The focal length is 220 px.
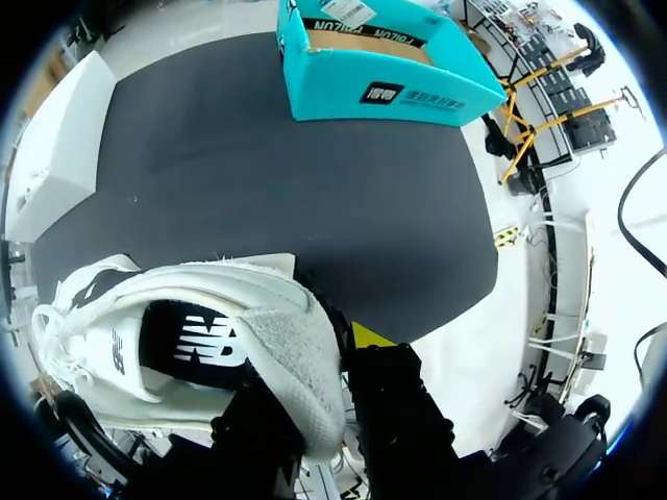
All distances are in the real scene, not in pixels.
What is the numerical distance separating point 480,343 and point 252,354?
1988mm

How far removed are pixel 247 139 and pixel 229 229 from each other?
0.143 m

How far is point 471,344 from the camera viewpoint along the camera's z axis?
1378 millimetres

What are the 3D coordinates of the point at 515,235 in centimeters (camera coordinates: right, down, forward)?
(170.0, -9.5, 157.0)

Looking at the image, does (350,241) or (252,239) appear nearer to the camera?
(252,239)

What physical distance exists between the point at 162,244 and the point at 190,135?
0.584 feet

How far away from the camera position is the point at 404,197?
35.8 cm

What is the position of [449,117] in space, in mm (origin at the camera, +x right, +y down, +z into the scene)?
(238, -269, 357)

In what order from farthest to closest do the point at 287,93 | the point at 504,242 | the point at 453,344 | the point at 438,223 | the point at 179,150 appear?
1. the point at 504,242
2. the point at 453,344
3. the point at 438,223
4. the point at 287,93
5. the point at 179,150

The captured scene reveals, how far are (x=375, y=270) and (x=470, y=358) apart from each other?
1720 millimetres

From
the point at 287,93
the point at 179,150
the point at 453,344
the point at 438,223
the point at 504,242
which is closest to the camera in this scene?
the point at 179,150

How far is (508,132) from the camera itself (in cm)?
148.3

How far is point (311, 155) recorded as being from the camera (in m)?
0.318

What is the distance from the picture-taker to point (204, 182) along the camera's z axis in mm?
276

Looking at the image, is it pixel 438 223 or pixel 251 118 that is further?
pixel 438 223

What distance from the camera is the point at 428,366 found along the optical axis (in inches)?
49.64

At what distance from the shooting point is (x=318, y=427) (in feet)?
0.190

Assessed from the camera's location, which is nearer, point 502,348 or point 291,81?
point 291,81

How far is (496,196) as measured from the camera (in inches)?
59.19

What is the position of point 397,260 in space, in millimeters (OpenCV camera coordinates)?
(102, 24, 350)

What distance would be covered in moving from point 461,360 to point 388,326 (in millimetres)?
1550

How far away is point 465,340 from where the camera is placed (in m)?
1.355

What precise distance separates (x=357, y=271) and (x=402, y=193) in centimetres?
15.4
